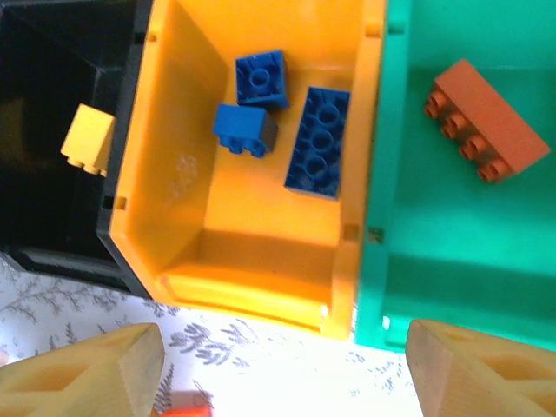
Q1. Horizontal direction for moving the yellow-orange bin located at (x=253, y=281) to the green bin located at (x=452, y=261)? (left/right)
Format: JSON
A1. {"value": "right"}

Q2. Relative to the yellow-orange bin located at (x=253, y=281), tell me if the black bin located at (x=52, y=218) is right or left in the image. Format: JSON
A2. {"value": "left"}

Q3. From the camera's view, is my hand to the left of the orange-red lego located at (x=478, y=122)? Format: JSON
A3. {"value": true}

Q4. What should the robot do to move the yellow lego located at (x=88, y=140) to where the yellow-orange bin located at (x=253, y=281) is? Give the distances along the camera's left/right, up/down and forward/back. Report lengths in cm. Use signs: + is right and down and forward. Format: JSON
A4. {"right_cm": 12.0, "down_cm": 8.9, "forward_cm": -4.5}

